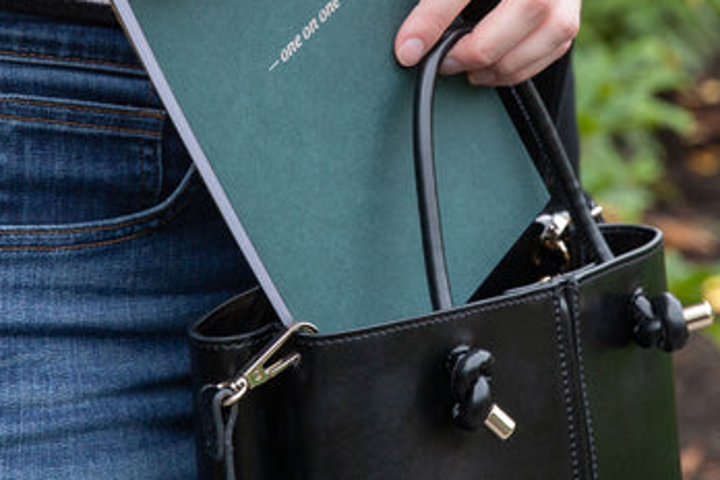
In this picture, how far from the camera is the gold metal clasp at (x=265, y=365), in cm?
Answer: 67.9 cm.
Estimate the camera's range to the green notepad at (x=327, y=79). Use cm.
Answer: 70.7 cm.
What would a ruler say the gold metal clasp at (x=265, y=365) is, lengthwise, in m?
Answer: 0.041 m.
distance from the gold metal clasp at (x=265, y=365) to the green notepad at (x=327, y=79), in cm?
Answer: 10.7 cm.
